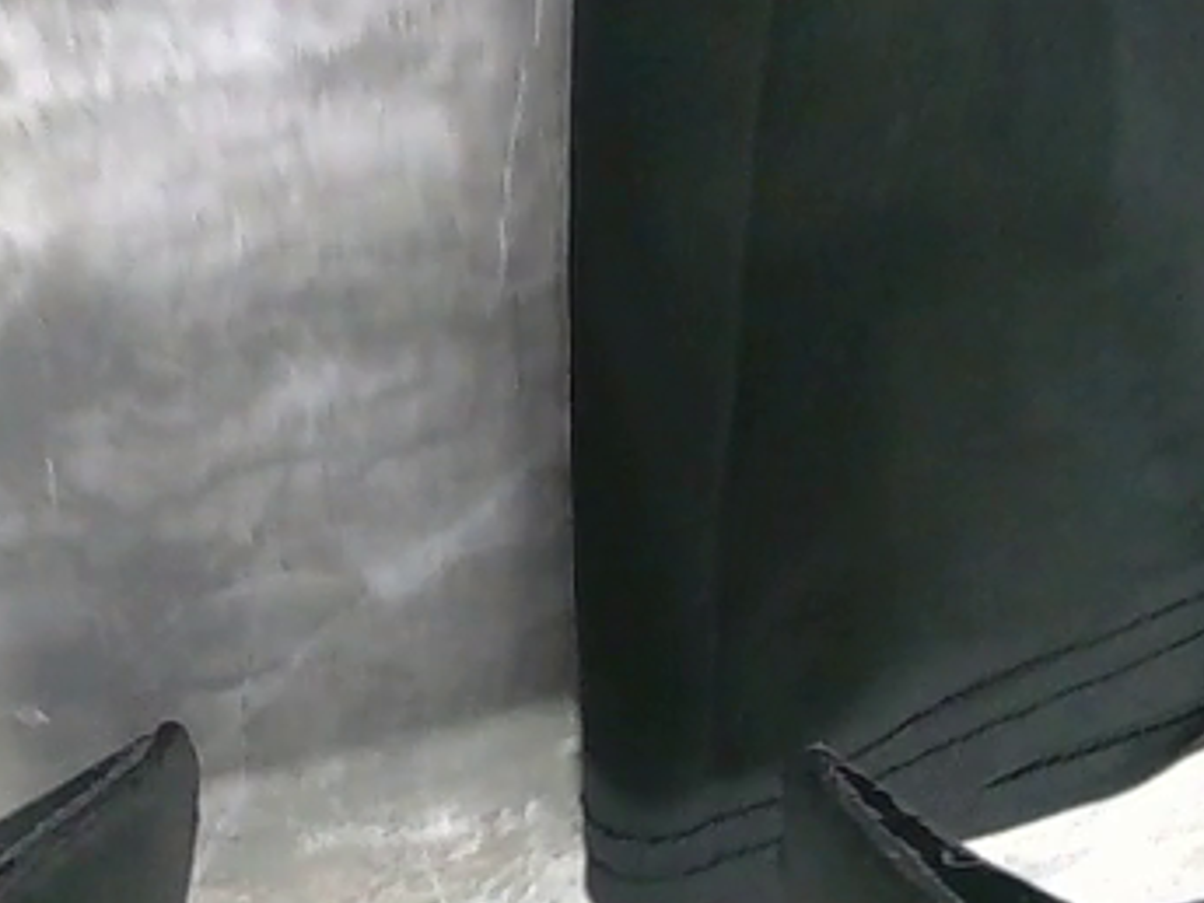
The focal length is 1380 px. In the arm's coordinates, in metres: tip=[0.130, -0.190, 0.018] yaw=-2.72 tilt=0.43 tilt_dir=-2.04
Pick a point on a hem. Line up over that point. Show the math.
Hem: pixel (684, 848)
Going straight down, the gripper lands at: (450, 698)
Error right in the image ≈ 0.029 m
Error up in the image ≈ -0.030 m
Image right, in the arm's axes = (cos(yaw), sin(yaw)) = (cos(-2.72), sin(-2.72)) = (-0.912, -0.409)
Image up, in the arm's axes = (-sin(yaw), cos(yaw)) = (0.409, -0.912)
Move = error right * image right + error up * image up = 0.029 * (-0.912, -0.409) + (-0.030) * (0.409, -0.912) = (-0.039, 0.015) m
New position = tip + move = (0.130, -0.190) + (-0.039, 0.015) = (0.091, -0.175) m
Distance to move = sqrt((-0.039)^2 + 0.015^2) = 0.042 m
Already lined up (within 0.02 m)? 0.042 >= 0.02, so no
